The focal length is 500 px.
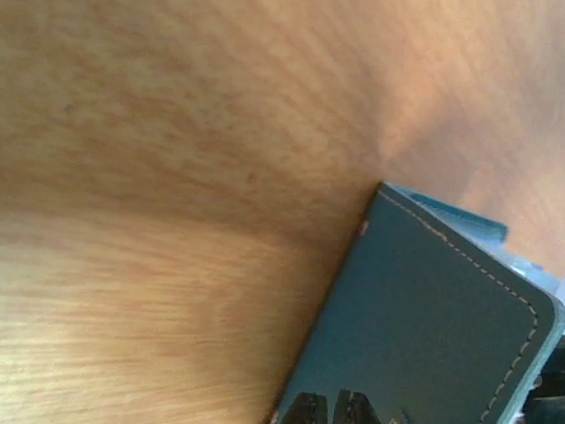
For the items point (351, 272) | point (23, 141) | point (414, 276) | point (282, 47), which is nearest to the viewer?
point (23, 141)

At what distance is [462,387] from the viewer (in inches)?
4.14

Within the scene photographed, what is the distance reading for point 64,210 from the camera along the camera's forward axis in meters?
0.084

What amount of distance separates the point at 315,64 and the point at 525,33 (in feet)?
0.392

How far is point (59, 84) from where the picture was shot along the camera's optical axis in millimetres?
76

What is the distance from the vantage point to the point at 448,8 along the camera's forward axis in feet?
0.463

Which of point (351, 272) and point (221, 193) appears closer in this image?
point (221, 193)

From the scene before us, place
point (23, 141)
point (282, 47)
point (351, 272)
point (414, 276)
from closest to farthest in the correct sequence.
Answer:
point (23, 141)
point (282, 47)
point (414, 276)
point (351, 272)

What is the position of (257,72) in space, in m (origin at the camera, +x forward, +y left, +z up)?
(0.102, 0.005, 0.028)

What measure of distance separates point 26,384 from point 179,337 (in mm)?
34

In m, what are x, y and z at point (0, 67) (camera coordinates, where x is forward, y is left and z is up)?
(0.070, 0.037, 0.019)

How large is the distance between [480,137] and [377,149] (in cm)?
7.7

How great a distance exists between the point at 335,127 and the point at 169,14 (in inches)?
2.18

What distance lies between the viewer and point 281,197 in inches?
4.87

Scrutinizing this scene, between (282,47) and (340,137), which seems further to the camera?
(340,137)

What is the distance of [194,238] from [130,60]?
0.132 feet

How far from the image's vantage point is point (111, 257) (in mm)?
95

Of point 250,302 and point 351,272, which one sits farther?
point 351,272

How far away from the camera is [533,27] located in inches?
7.51

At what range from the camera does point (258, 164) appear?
11.3 centimetres

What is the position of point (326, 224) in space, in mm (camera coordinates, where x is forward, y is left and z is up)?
(144, -13, -4)

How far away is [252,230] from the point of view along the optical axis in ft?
0.398

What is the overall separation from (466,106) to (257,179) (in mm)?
101
